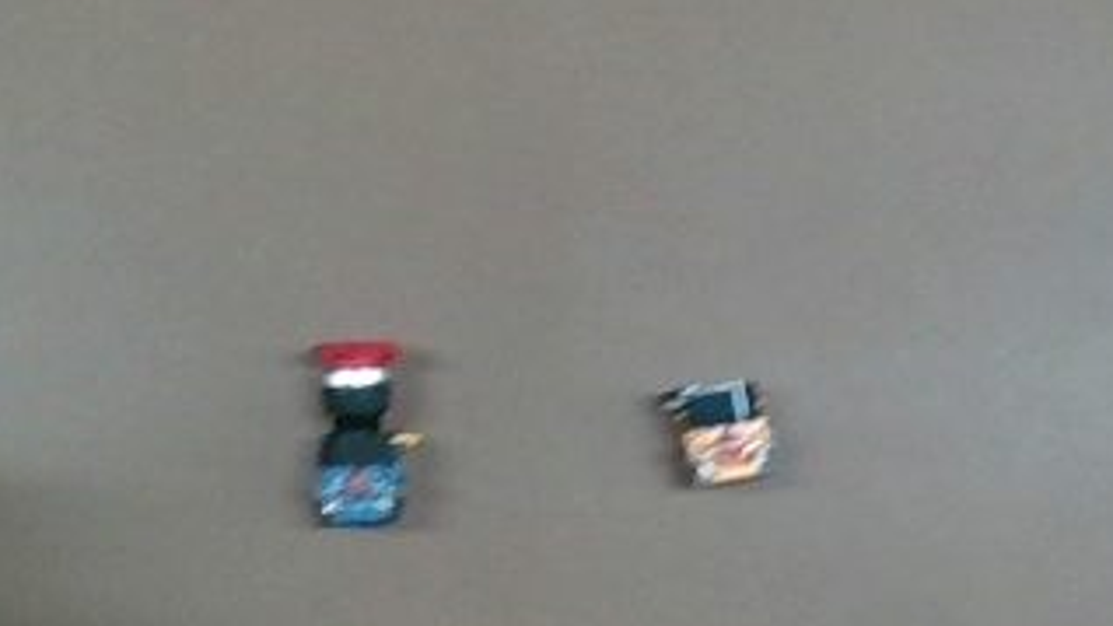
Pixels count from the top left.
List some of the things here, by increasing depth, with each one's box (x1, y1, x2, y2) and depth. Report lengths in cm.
1. small toy figure: [312, 339, 420, 525]; 57.1 cm
2. small toy figure: [658, 381, 774, 486]; 57.5 cm

